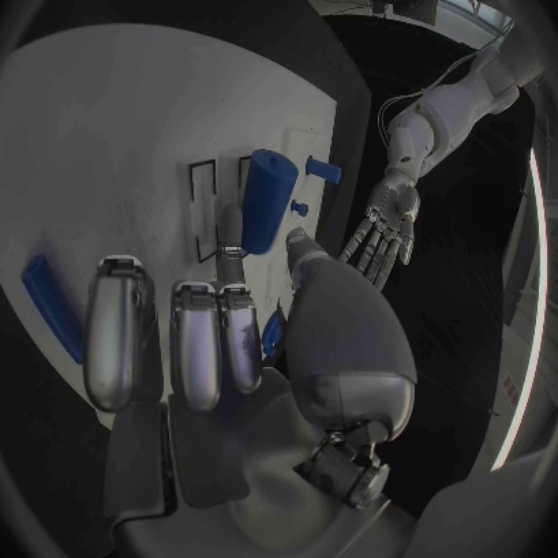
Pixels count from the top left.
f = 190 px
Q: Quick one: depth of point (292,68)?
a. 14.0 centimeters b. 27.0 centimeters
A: a
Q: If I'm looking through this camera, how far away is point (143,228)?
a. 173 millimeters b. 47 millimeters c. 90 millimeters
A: c
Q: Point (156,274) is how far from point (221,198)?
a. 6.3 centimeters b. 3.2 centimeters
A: a
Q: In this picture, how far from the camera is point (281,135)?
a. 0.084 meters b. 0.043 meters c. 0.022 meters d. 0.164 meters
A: d
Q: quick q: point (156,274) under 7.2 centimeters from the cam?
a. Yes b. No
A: b
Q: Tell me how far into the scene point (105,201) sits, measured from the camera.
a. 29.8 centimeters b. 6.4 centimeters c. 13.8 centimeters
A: b
